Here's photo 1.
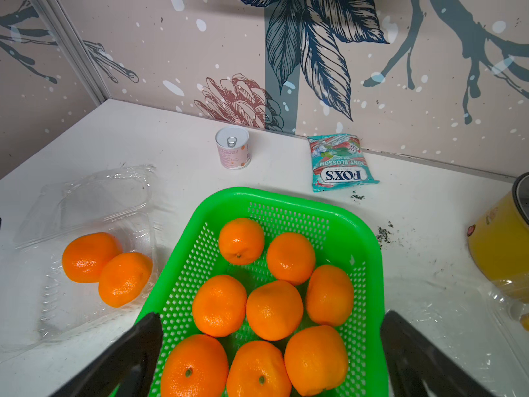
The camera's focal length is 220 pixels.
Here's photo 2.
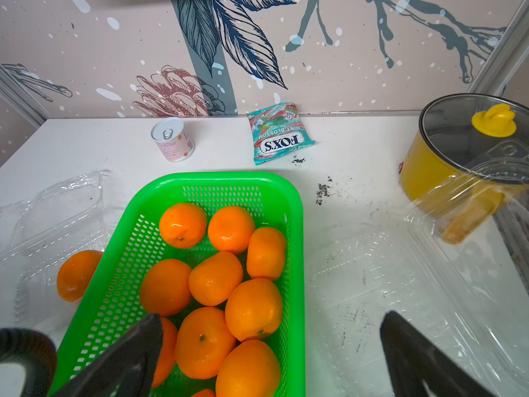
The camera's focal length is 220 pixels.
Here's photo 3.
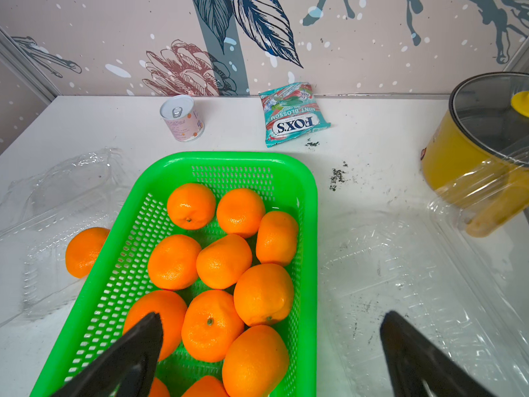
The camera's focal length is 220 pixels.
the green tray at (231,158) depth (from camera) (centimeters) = 34
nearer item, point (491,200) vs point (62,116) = point (491,200)
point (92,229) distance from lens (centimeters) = 36
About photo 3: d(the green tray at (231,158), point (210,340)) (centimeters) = 22
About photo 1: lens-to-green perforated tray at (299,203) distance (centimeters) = 34
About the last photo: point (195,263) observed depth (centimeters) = 32
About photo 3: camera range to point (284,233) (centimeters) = 29
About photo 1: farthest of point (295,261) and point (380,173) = point (380,173)
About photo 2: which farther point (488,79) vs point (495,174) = point (488,79)
